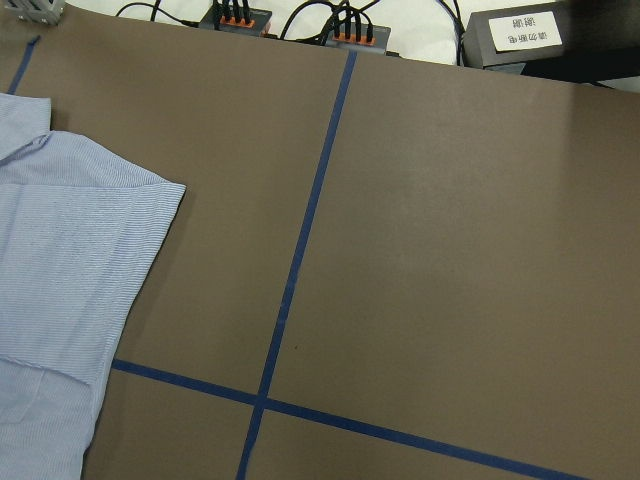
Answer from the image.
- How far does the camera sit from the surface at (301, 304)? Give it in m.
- 0.465 meters.
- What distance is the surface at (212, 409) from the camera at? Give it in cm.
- 44.4 centimeters.
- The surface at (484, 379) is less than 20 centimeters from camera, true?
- No.
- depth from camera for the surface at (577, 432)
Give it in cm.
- 41.4 centimeters.
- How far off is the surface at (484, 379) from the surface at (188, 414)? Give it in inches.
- 11.1 inches.
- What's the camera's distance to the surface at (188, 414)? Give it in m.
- 0.444 meters.
